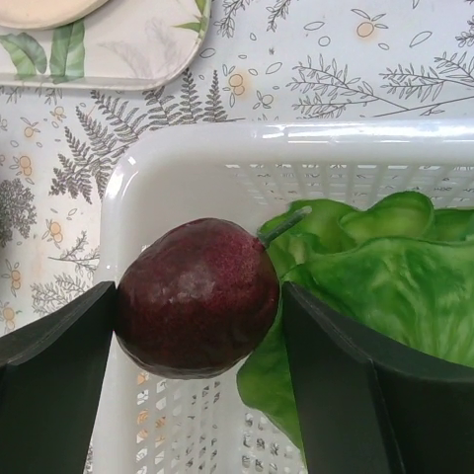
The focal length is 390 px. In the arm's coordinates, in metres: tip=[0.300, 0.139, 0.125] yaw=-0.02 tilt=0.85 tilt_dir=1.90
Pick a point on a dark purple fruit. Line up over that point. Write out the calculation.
Dark purple fruit: pixel (197, 295)
Spot straight below the gripper: (198, 291)
Error right in the picture ≈ 0.010 m
Error up in the picture ≈ 0.005 m
Picture right, in the arm's axes = (cos(yaw), sin(yaw)) = (cos(-0.02), sin(-0.02)) = (1.000, -0.020)
Picture up, in the arm's axes = (-sin(yaw), cos(yaw)) = (0.020, 1.000)
Move = error right × picture right + error up × picture up = 0.010 × (1.000, -0.020) + 0.005 × (0.020, 1.000) = (0.010, 0.005) m
Goal = tip + move = (0.300, 0.139) + (0.010, 0.005) = (0.310, 0.144) m
Length of the move = √(0.010² + 0.005²) = 0.011 m
Lined up to begin with (within 0.02 m)? 0.011 < 0.02, so yes
